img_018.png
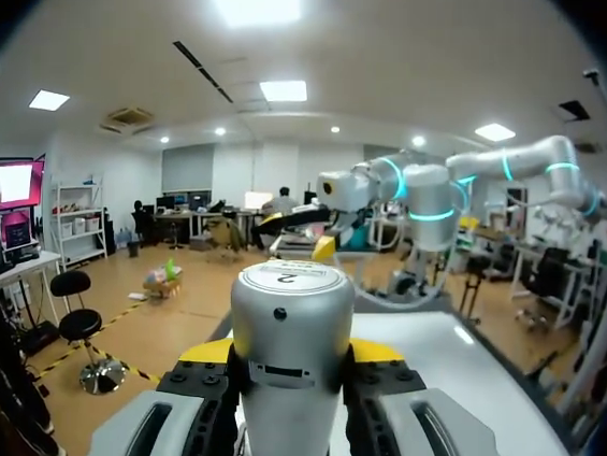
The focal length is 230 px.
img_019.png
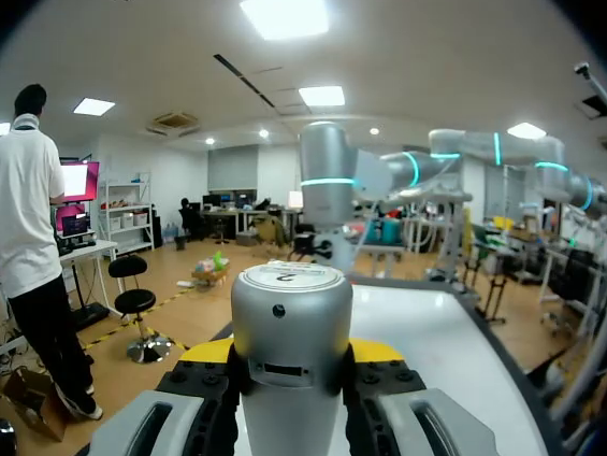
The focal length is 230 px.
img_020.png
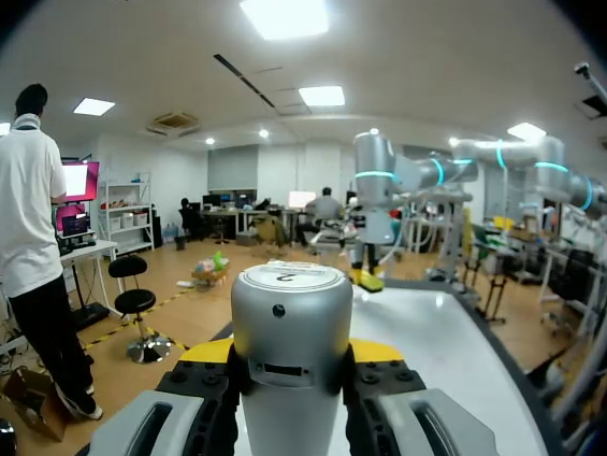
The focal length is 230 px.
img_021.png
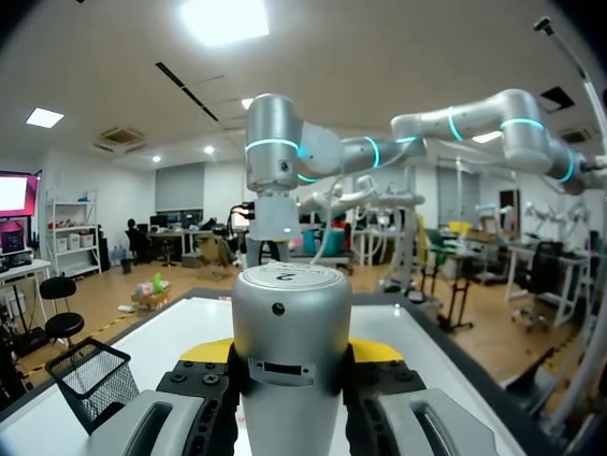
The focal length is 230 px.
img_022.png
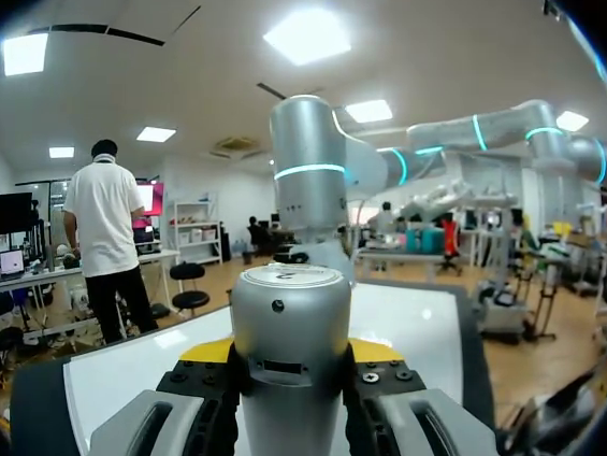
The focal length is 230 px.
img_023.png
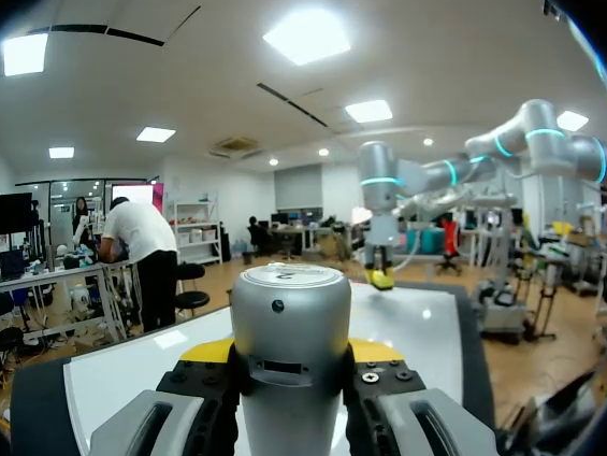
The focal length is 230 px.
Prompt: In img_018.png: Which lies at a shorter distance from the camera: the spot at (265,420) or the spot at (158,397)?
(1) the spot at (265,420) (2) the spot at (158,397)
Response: (2)

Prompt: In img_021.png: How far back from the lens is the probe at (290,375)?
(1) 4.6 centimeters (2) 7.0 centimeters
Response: (2)

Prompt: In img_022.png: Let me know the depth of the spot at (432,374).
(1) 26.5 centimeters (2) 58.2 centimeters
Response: (1)

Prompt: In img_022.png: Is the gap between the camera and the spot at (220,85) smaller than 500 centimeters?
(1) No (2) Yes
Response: (2)

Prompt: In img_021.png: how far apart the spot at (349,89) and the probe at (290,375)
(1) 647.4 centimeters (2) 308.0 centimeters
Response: (2)

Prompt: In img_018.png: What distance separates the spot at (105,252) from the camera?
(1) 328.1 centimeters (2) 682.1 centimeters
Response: (1)

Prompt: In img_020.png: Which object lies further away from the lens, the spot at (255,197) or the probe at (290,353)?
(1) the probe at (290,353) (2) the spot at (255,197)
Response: (2)

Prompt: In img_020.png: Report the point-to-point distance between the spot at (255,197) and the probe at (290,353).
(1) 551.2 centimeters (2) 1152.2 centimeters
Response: (1)

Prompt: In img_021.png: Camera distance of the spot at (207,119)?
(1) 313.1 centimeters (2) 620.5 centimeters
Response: (1)

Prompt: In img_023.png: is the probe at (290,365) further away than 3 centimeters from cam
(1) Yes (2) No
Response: (1)

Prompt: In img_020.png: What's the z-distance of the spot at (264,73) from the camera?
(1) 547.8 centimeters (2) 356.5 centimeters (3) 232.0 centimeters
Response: (3)

